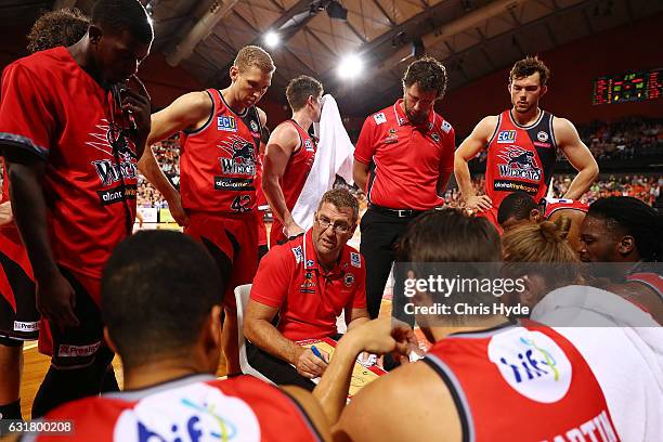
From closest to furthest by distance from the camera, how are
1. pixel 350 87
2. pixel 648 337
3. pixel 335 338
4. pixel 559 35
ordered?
pixel 648 337, pixel 335 338, pixel 559 35, pixel 350 87

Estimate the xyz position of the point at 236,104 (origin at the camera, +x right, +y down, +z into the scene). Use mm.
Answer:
(-596, -733, 3004)

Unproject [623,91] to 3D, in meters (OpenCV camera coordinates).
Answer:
(10.36, -4.59, 16.94)

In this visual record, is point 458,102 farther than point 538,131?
Yes

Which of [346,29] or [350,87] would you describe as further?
[350,87]

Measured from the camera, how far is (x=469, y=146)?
3807 mm

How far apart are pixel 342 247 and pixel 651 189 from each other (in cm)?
1535

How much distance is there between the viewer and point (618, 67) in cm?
1709

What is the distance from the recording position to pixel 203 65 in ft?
68.5

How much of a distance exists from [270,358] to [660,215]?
191cm

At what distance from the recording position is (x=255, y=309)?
2350 millimetres

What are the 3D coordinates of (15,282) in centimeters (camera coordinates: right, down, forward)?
(-125, 24, 189)

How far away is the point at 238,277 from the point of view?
3039 millimetres

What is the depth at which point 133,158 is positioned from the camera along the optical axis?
77.6 inches

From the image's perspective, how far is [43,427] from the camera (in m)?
0.83

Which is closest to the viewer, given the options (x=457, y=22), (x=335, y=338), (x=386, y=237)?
(x=335, y=338)

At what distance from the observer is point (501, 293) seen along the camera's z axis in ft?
4.19

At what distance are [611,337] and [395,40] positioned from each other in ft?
53.6

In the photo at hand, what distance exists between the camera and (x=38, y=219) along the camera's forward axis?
1.51m

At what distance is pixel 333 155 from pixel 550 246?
7.82ft

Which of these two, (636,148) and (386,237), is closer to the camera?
(386,237)

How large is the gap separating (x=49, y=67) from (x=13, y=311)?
38.0 inches

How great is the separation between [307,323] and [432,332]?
52.4 inches
